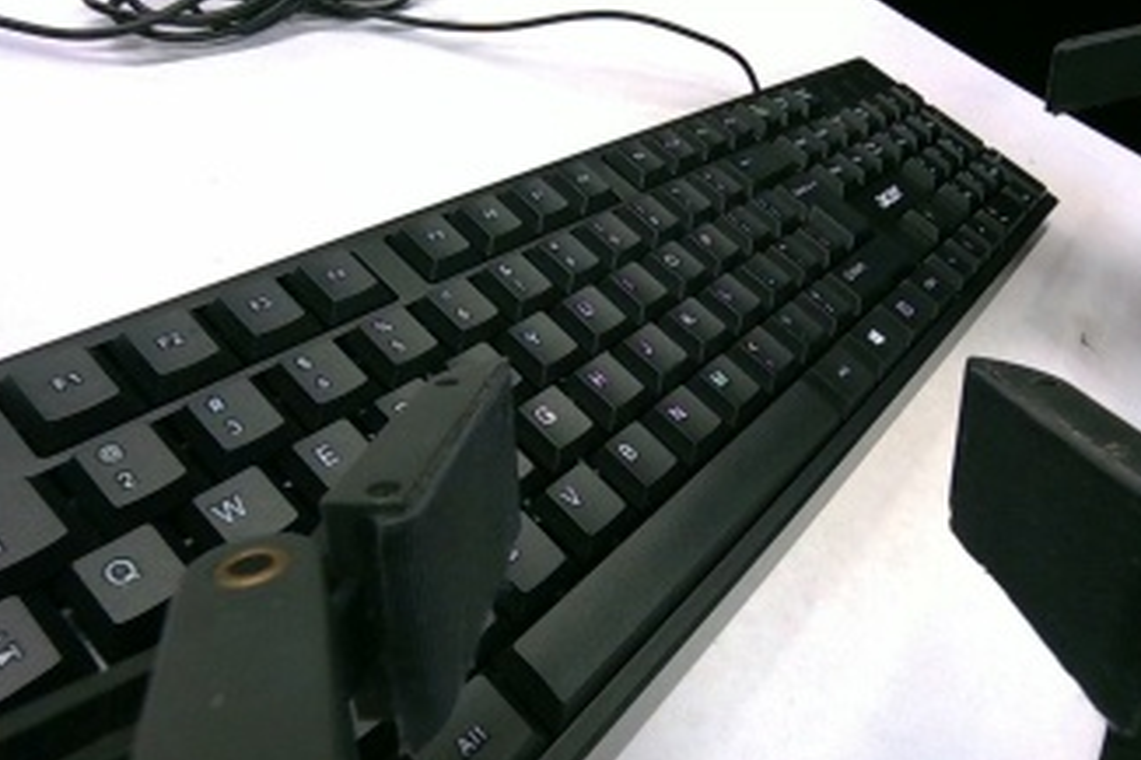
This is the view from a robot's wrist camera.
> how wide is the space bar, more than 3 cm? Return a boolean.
False
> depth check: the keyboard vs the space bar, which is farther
The keyboard.
